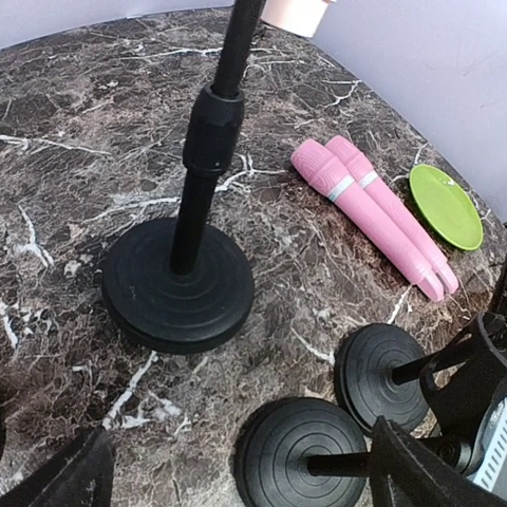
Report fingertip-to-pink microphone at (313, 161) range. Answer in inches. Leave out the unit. 13.2
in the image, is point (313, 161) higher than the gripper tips yes
